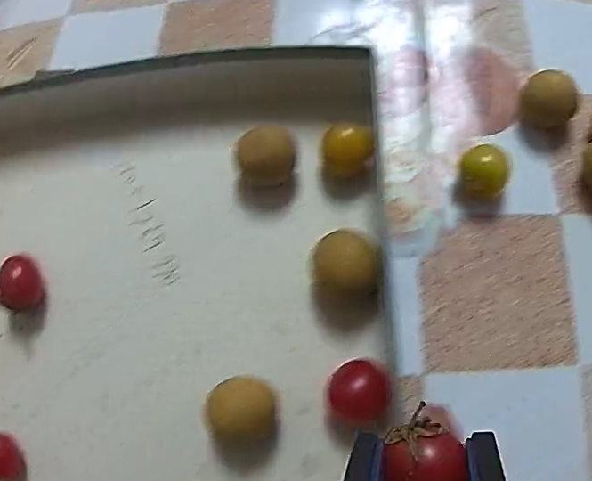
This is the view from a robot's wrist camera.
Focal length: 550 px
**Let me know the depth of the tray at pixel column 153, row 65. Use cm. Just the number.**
22.3

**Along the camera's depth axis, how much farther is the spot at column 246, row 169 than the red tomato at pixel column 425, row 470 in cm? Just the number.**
11.2

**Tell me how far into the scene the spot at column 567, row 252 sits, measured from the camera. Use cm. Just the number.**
21.0

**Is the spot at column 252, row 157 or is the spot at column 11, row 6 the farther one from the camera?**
spot at column 11, row 6

